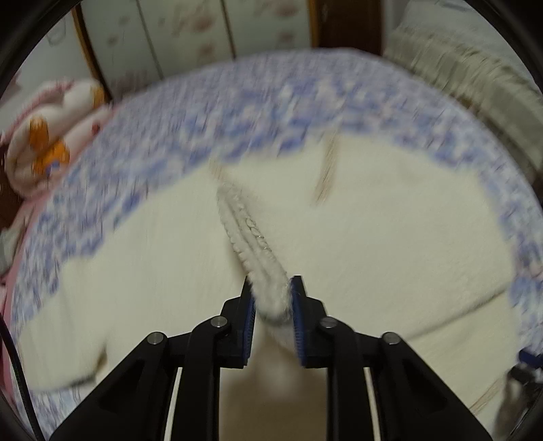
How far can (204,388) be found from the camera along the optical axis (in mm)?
44

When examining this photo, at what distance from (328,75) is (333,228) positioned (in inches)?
22.81

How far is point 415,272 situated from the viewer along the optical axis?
16.5 cm

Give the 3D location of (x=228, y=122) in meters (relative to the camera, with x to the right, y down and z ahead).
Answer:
(-0.085, -0.219, 0.379)

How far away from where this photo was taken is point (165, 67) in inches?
49.86

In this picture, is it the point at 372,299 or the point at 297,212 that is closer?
the point at 372,299

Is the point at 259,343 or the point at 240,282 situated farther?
the point at 240,282

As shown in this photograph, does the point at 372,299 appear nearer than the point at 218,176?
Yes

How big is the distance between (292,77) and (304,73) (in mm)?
65

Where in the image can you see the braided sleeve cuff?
(257, 247)

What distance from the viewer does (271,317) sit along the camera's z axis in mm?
103

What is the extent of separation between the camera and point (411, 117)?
32.8cm

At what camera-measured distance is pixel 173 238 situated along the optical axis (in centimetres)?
22.5

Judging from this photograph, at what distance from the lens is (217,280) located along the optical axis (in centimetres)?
19.1

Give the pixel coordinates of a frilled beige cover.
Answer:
(475, 78)

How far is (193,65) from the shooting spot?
1321mm

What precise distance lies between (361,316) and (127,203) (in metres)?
0.376

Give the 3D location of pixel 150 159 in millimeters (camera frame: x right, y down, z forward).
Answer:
(-250, -148, 367)

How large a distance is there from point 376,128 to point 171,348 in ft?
1.281
